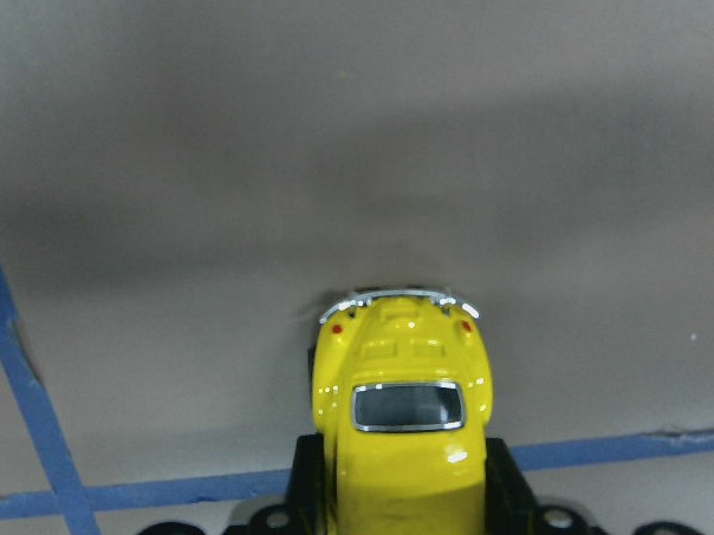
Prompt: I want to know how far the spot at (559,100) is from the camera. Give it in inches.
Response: ~5.4 inches

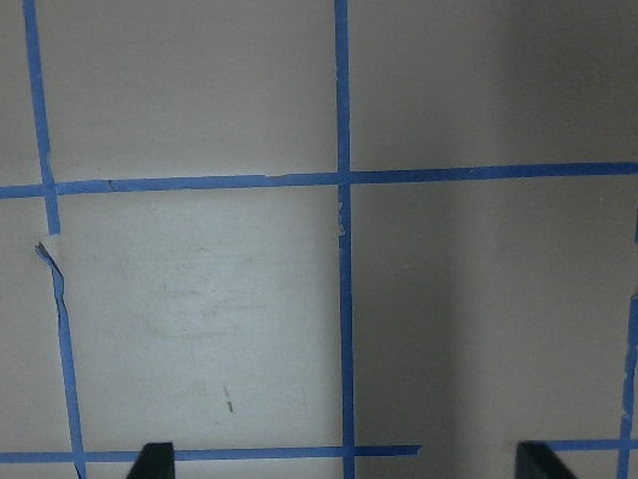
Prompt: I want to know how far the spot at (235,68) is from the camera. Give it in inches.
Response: ~17.2 inches

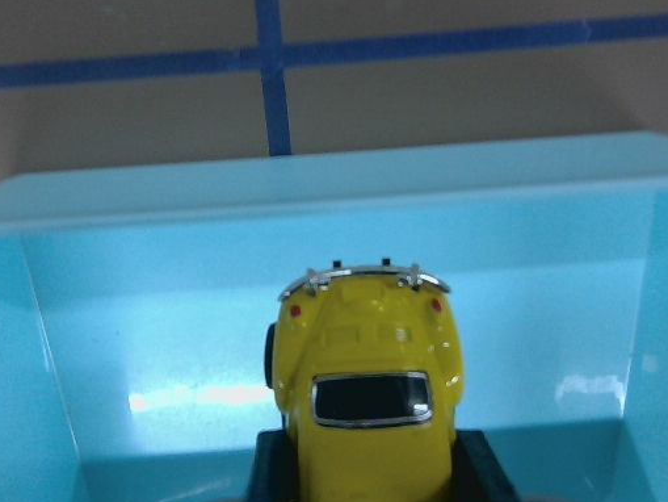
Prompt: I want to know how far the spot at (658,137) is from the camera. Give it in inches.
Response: ~10.5 inches

